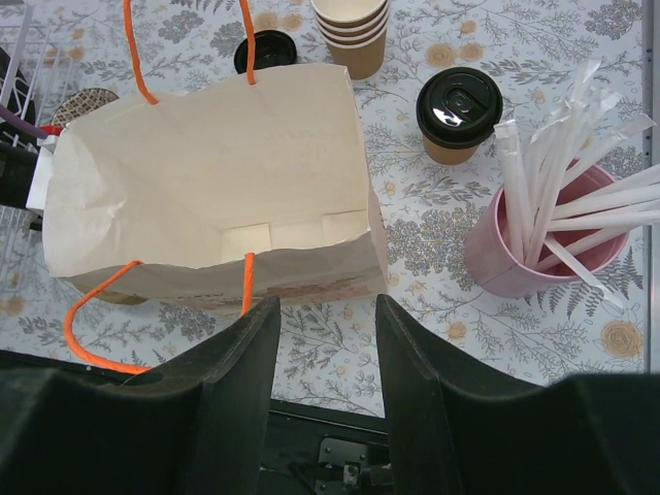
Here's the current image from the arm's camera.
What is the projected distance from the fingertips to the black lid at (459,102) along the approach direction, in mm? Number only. 304
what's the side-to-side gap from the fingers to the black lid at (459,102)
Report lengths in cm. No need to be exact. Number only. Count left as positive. -13
